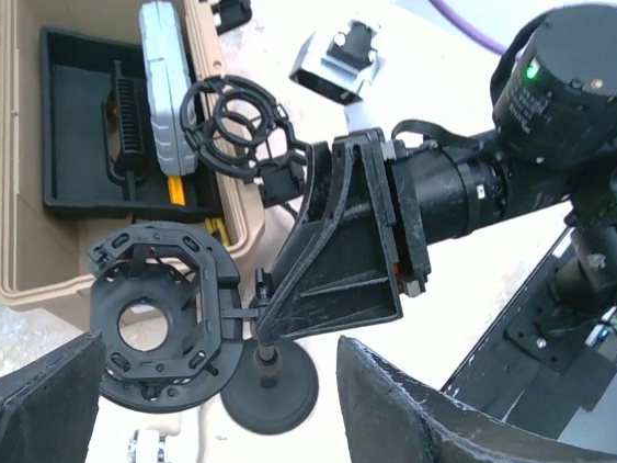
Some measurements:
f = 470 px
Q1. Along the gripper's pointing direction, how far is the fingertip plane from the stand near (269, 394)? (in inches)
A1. 6.3 inches or so.

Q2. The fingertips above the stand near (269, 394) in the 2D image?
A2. Yes.

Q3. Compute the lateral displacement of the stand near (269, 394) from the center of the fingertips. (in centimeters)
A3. About 3.4 centimeters to the right, I think.

